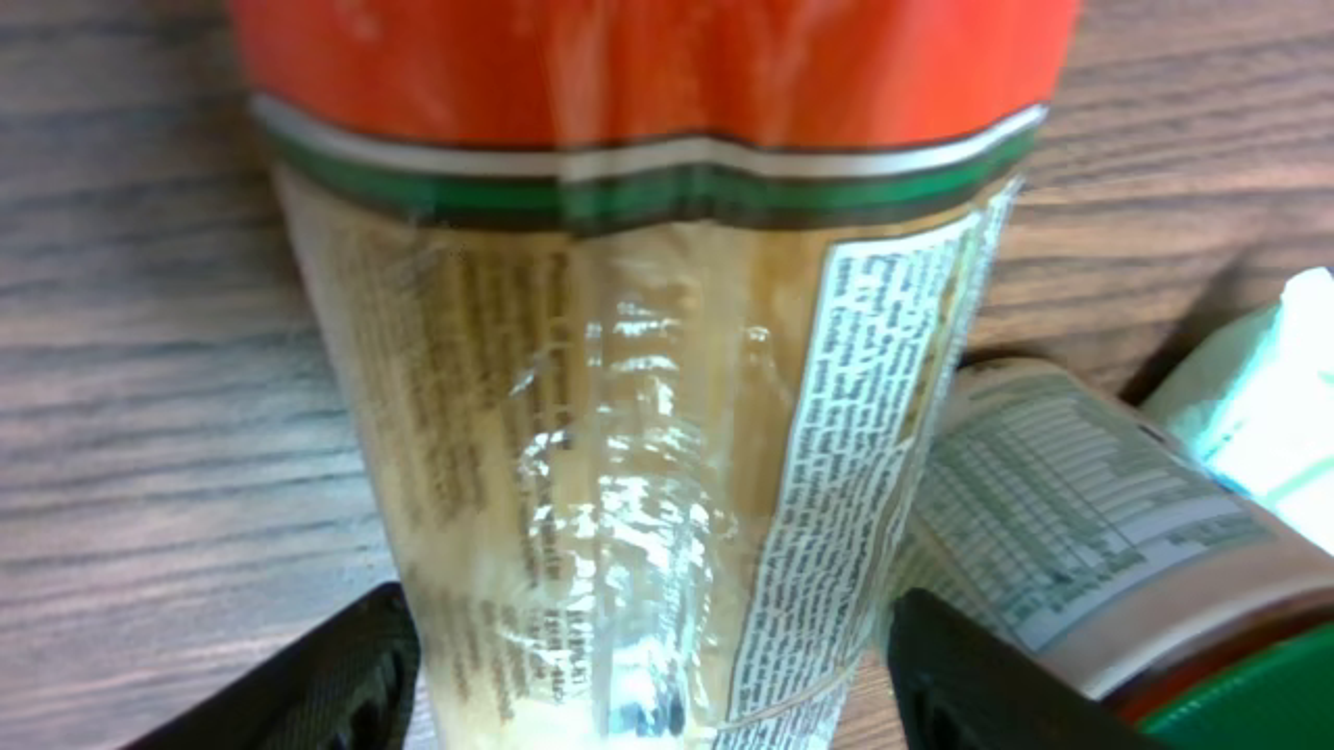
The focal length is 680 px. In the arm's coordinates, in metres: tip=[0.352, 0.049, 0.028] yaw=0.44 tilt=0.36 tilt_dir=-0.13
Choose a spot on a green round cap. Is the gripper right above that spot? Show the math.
Green round cap: at (1262, 707)
Going straight down, the gripper lands at: (659, 620)
Gap right in the picture ≈ 0.062 m
Gap up in the picture ≈ 0.006 m (as if seen from straight overhead; perspective puts the point's pixel below the landing spot)
Picture right, in the arm's axes = (cos(yaw), sin(yaw)) = (cos(0.44), sin(0.44)) = (0.905, 0.426)
Picture up, in the arm's axes = (-sin(yaw), cos(yaw)) = (-0.426, 0.905)
Move = gap right × picture right + gap up × picture up = 0.062 × (0.905, 0.426) + 0.006 × (-0.426, 0.905) = (0.054, 0.032) m
New position = tip + move = (0.352, 0.049) + (0.054, 0.032) = (0.406, 0.081) m
Distance to move = √(0.054² + 0.032²) = 0.063 m
Lined up (within 0.02 m)? 0.063 ≥ 0.02, so no
